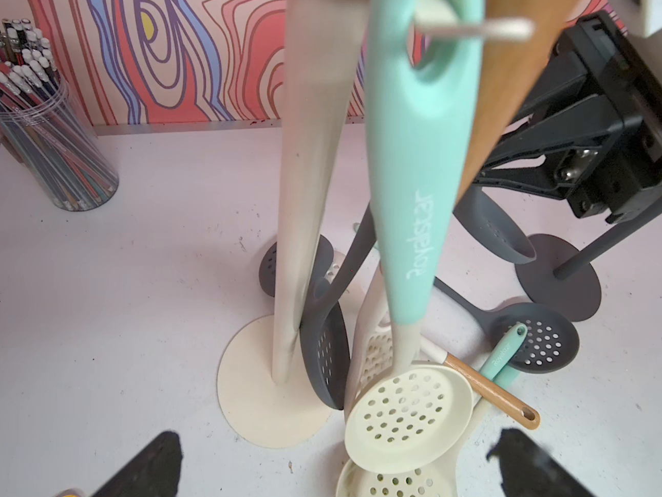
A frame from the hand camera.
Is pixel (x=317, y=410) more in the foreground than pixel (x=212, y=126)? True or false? true
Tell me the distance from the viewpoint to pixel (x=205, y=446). about 35.8 centimeters
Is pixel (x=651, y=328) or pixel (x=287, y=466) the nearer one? pixel (x=287, y=466)
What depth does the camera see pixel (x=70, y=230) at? about 44.8 centimeters
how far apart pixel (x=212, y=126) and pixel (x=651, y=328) about 75.4 centimeters
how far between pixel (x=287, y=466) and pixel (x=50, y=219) about 41.2 centimeters
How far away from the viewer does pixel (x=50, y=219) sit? about 45.0 centimeters
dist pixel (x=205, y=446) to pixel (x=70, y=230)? about 30.8 centimeters
